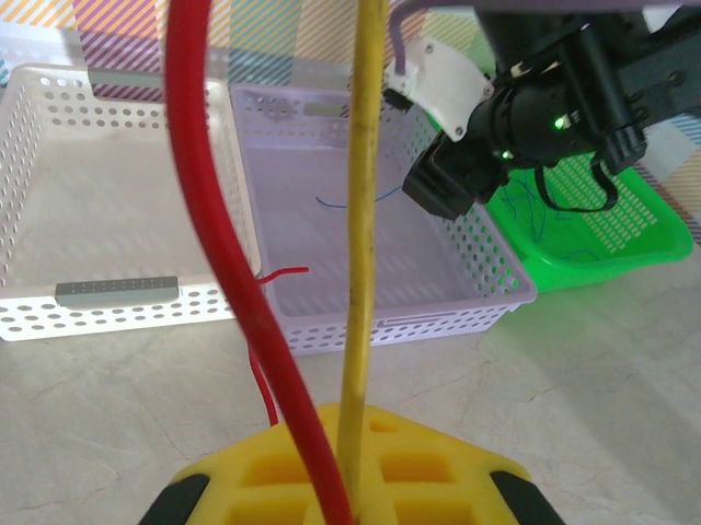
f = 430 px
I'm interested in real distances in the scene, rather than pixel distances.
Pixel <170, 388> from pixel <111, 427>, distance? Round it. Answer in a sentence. My estimate is 5 cm.
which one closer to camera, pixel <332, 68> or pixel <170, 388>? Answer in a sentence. The closer one is pixel <170, 388>.
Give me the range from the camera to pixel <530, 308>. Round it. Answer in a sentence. It's 51 cm away.
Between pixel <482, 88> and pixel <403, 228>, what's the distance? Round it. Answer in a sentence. My estimate is 23 cm.
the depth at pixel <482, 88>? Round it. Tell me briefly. Estimated at 33 cm.
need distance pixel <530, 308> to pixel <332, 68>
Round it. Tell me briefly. About 43 cm.
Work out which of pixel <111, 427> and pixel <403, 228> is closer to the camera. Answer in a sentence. That's pixel <111, 427>.
